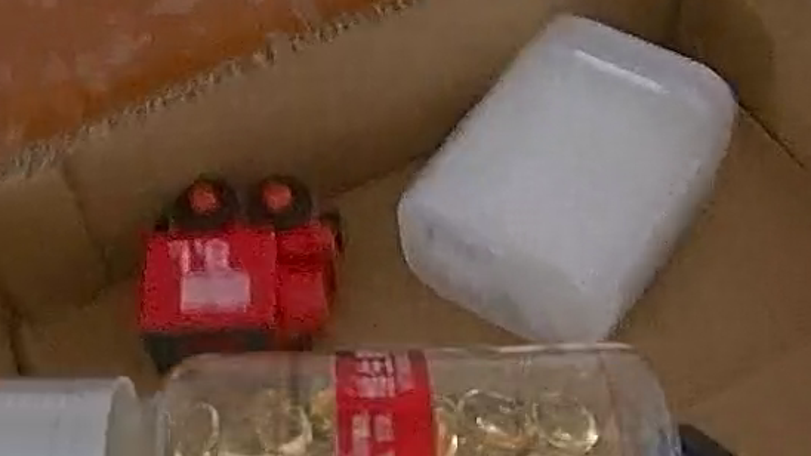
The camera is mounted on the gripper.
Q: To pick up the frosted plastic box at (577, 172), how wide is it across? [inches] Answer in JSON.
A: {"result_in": 2.5}
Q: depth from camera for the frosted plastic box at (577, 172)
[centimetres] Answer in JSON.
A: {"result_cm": 27.6}
